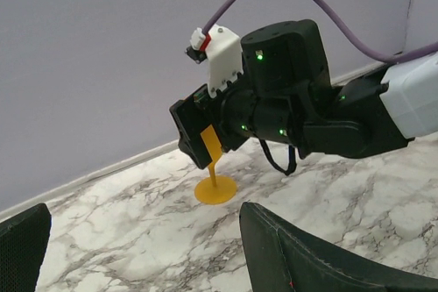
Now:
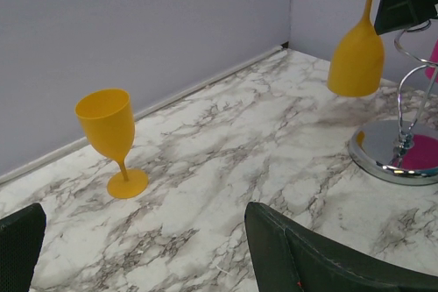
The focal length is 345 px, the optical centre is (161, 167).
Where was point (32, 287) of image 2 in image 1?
[117, 278]
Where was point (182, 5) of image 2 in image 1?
[285, 12]
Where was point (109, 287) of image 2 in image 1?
[192, 288]
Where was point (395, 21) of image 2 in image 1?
moved
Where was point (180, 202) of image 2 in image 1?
hidden
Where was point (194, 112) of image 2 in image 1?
hidden
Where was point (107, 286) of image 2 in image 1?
[190, 287]
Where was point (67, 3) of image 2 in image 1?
[172, 10]
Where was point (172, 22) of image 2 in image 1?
hidden
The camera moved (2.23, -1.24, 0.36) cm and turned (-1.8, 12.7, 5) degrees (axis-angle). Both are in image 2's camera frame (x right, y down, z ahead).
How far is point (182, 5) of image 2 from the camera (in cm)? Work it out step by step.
Match in image 1: (285, 12)
Lens distortion: small
Corrected for the turn = (285, 12) rotated by (1.8, -12.7, -5) degrees = (191, 0)
Disparity in x = 191 - 182 = 9 px, too small to triangulate
Depth by eye ≈ 72.9 cm
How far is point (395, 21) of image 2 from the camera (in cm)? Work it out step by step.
Match in image 1: it moved, so can't triangulate
Depth by eye ≈ 35.2 cm
